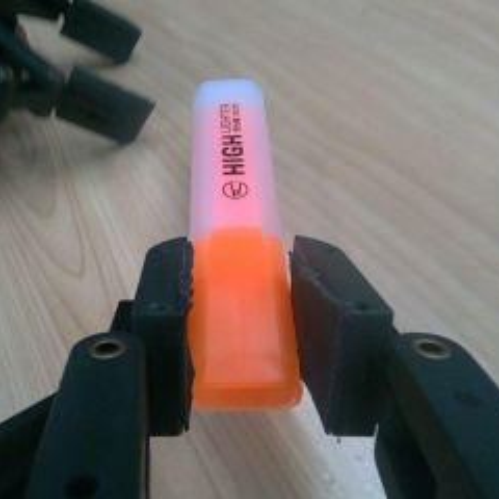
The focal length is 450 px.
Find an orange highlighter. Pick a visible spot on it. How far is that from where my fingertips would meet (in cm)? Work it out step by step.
Where the fingertips would meet: at (238, 275), depth ~ 11.2 cm
Orange highlighter: at (235, 258), depth ~ 9.8 cm
Forward = object depth - fingertip depth = 9.8 - 11.2 = -1.4 cm
Right of the fingertips ~ -0.2 cm
Down from the fingertips ~ -0.4 cm
Total distance = sqrt(forward**2 + right**2 + down**2) = sqrt((-1.4)**2 + (-0.2)**2 + (-0.4)**2) = 1.5 cm
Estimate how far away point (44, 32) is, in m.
0.306
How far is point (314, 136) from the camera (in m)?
0.201
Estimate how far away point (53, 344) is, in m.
0.157
